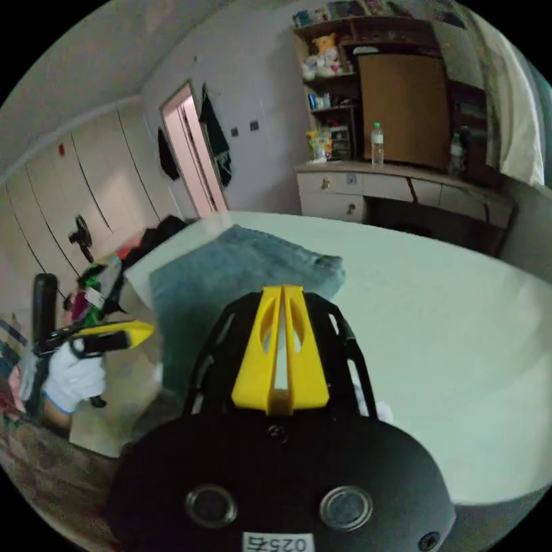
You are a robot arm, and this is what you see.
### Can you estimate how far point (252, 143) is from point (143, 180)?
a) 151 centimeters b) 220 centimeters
b) 220 centimeters

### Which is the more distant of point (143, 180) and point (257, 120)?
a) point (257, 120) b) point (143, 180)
b) point (143, 180)

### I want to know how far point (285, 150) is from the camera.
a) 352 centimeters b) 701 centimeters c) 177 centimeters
c) 177 centimeters

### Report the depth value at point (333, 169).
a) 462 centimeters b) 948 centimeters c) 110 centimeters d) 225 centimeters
c) 110 centimeters

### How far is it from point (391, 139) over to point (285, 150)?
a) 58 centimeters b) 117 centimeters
b) 117 centimeters

